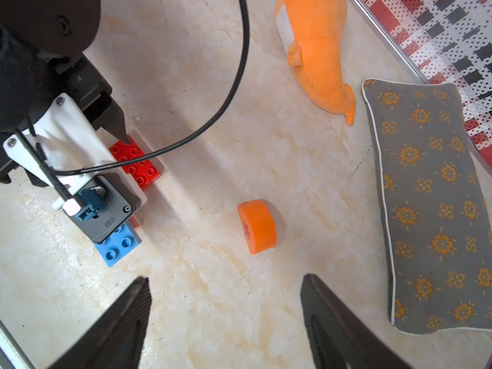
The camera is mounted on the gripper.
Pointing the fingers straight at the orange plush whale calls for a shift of 0.119 meters to the right and 0.138 meters up.
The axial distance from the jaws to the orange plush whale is 0.305 meters.
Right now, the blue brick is 0.151 meters from the gripper tips.
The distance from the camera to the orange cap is 0.281 meters.
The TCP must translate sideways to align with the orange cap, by 0.041 meters to the right.
